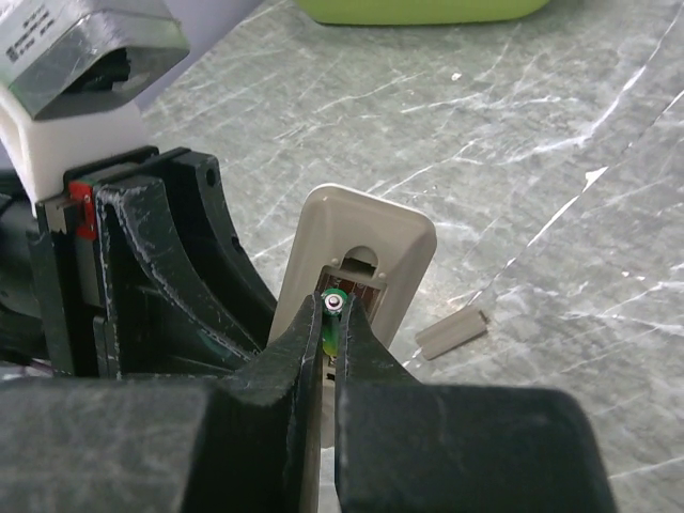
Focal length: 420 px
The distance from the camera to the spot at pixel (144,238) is 13.9 centimeters.
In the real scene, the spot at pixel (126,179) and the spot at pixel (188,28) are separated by 55.7 centimeters, point to point.
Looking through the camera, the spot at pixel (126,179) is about 14.2 centimeters away.
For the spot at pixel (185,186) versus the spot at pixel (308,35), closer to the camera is the spot at pixel (185,186).
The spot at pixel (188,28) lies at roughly 58.9 centimeters from the camera.
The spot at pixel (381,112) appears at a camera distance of 45.8 centimeters.
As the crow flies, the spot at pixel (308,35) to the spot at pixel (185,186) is 44.8 centimeters.
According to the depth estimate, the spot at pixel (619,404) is 29.6 centimeters from the camera.
